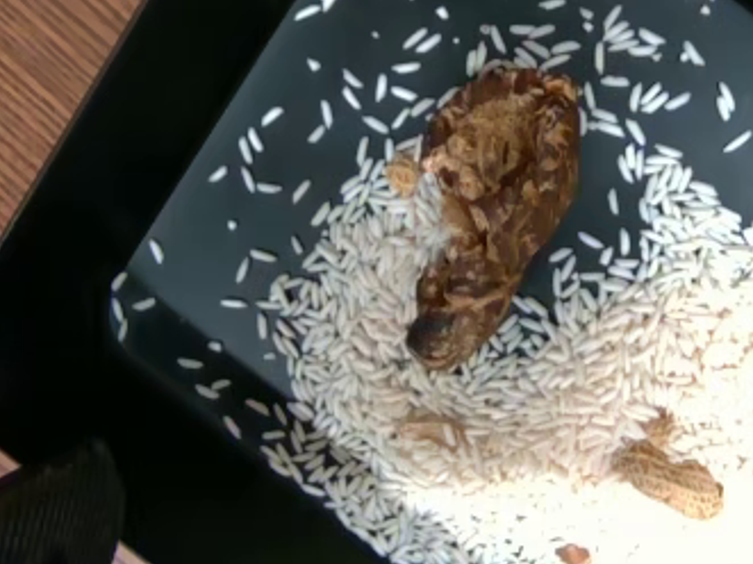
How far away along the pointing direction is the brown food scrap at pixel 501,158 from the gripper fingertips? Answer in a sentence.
Along the tool axis, the brown food scrap at pixel 501,158 sits beyond the tool tip by 7.4 centimetres.

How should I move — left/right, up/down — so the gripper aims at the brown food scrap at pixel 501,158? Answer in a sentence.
To point right at the brown food scrap at pixel 501,158, I need to shift 0.6 centimetres to the right and 1.6 centimetres up.

